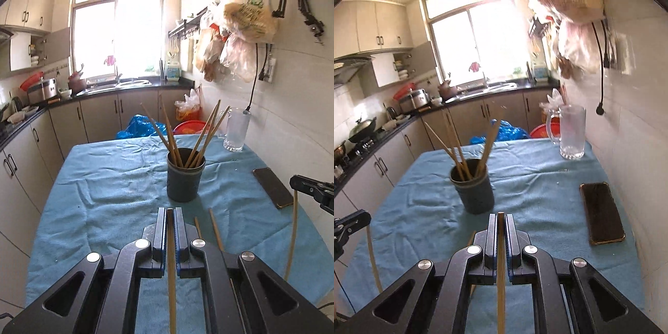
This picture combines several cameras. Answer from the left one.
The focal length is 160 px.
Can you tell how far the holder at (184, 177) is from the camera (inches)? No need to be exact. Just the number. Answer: 12
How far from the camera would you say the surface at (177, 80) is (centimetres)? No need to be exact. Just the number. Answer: 167
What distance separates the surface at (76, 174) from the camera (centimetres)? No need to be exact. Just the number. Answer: 43
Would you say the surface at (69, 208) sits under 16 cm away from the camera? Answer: no
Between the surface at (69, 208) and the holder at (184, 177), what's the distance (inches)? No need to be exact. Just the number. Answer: 11
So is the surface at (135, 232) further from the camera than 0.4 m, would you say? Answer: no
